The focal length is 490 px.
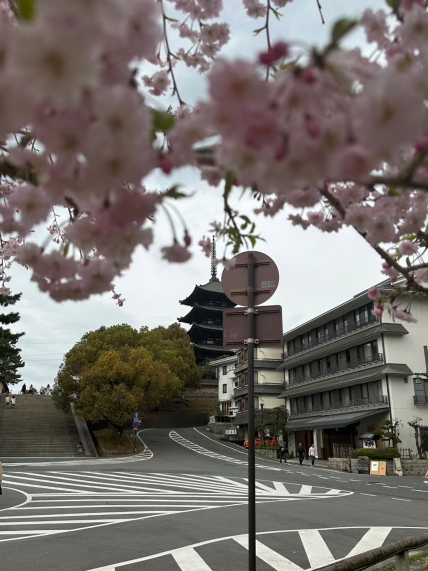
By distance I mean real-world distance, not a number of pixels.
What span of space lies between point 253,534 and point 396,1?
3.39 meters

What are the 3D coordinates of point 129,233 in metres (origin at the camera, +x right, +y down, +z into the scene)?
(-0.25, -0.15, 1.43)

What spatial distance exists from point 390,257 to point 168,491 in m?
13.6

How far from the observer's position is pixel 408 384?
28788 mm

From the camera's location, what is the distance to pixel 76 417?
38.0 metres

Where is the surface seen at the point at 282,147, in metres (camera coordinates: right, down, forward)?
(0.13, -0.26, 0.93)

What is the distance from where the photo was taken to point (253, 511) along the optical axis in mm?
3584

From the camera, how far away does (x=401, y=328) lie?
96.8 feet

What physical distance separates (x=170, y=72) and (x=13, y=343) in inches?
1363

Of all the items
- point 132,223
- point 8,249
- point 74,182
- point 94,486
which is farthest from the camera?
point 94,486

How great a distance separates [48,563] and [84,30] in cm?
730

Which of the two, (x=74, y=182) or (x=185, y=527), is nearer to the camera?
(x=74, y=182)

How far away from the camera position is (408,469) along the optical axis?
24.4 metres

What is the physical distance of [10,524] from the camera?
950 centimetres

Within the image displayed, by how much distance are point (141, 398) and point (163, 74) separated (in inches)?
1233

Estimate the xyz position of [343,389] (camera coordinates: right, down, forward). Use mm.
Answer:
(9070, 7293, 33993)

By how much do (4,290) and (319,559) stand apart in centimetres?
557

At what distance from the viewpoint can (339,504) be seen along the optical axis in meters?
12.5

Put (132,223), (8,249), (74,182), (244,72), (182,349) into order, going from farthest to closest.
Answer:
(182,349) > (8,249) > (132,223) > (74,182) > (244,72)

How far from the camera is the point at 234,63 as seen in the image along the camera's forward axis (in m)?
0.90

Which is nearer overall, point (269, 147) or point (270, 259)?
point (269, 147)

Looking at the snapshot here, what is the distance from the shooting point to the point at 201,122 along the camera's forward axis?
1033 millimetres

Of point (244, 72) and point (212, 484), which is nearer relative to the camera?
point (244, 72)
